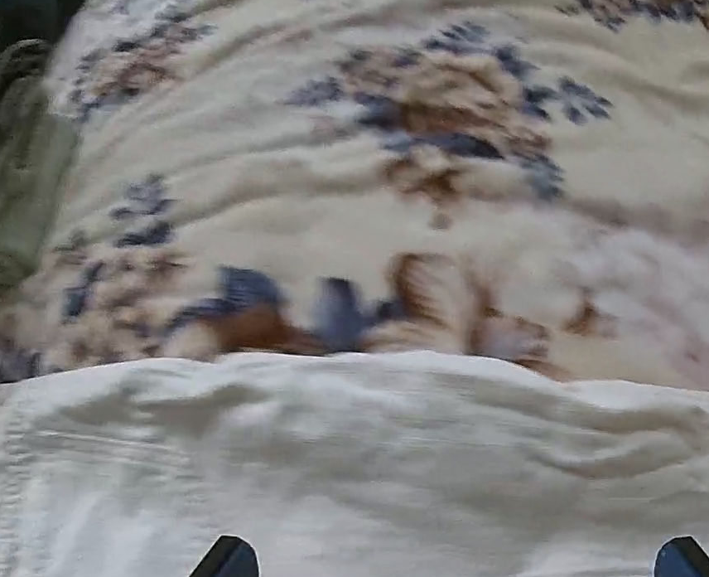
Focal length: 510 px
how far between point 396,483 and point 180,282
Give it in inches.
7.8 inches
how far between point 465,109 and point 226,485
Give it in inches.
11.1 inches
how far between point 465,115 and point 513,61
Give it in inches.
2.8 inches
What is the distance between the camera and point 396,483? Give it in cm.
22.1 centimeters
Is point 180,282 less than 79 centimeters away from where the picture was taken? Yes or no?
yes
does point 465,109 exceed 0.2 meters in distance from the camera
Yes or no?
yes
